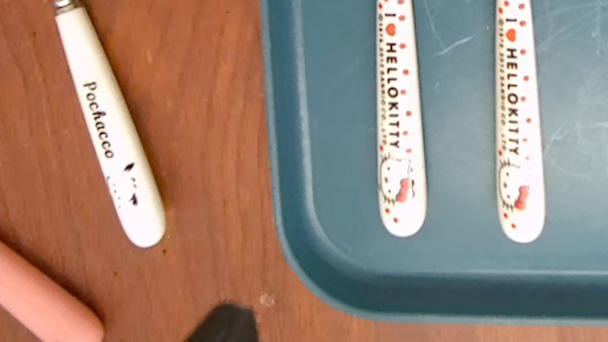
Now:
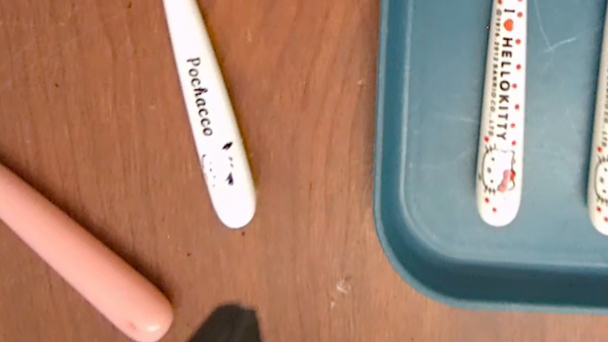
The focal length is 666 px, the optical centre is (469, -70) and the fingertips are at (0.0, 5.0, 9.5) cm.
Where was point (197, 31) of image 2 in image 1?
[93, 55]
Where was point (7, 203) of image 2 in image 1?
out of view
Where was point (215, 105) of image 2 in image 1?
[115, 127]
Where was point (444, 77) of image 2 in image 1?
[340, 87]
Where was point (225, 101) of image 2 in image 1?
[127, 123]
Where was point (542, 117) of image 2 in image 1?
[444, 122]
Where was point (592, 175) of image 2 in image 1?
[497, 181]
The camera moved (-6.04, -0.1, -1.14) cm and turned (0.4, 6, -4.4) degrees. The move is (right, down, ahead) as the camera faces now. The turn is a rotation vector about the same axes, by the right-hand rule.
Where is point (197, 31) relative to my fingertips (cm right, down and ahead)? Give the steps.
In image 1: (93, 55)
Lens distortion: small
With the camera's turn undone = (93, 55) rotated by (-0.4, -6, 4.4) degrees = (-15, 35)
Shift in x = -15 − 197 = -212 px
Pixels from centre = -15 − 469 = -484 px
Depth = (focal length × move right − pixels from centre × move ahead) / shift = (666 × (-6.04) − (-484) × (-1.14)) / (-212) = (-4022.64 − 551.76) / (-212) = -4574.4 / (-212) = 21.6 cm
Right of the camera ≈ -8.8 cm
Down from the camera ≈ 3.0 cm
Offset = (right, down, depth) − fingertips = (-8.8, 3.0, 21.6) − (0.0, 5.0, 9.5) = (-8.8, -2.0, 12.1) cm
Between the fingers? no
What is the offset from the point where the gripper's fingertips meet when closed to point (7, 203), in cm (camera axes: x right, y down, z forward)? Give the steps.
In image 1: out of view, so can't triangulate
Depth by eye ≈ 21.7 cm
Right of the camera ≈ -15.1 cm
Down from the camera ≈ 8.3 cm
Offset = (right, down, depth) − fingertips = (-15.1, 8.3, 21.7) − (0.0, 5.0, 9.5) = (-15.1, 3.3, 12.2) cm
Between the fingers? no
